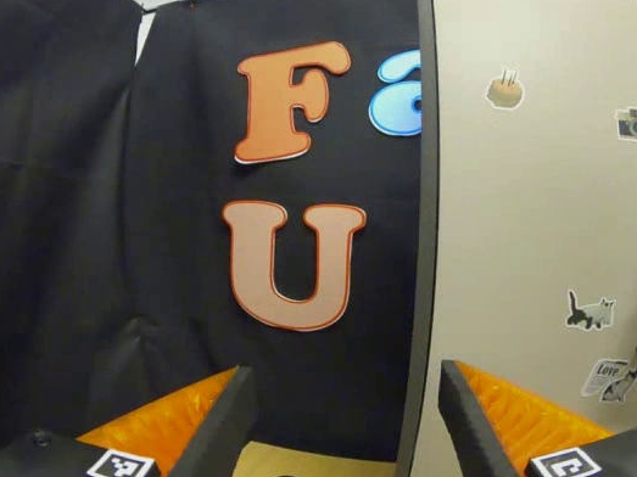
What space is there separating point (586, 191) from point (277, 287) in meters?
0.68

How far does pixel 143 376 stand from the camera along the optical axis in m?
0.82

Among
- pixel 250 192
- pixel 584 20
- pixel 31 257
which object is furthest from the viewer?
pixel 250 192

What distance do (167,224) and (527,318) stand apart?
30.96 inches

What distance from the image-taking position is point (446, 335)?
1.132 ft

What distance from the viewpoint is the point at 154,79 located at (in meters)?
0.88

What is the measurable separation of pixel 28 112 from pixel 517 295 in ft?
2.91

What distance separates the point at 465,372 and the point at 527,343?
0.23 meters

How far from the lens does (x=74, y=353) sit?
68.6 centimetres

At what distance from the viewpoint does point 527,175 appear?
1.029ft

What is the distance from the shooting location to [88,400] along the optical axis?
0.69 metres

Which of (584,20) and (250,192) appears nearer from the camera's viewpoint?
(584,20)

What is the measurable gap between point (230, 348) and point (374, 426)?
0.41 m

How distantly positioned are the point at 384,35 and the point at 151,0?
79.0 cm

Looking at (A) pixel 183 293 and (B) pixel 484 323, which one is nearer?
(B) pixel 484 323

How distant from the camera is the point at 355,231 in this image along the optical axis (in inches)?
31.27

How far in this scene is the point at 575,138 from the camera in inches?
11.61

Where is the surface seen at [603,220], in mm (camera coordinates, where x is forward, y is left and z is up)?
(289, -261, 10)

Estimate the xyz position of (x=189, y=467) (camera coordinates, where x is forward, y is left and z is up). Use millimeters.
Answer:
(82, 34, -69)

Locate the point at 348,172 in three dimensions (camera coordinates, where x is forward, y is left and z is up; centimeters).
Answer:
(79.1, -6.3, 15.5)

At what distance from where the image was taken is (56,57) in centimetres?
63.5

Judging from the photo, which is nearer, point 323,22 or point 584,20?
point 584,20

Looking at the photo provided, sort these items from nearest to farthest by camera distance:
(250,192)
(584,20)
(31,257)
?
(584,20), (31,257), (250,192)
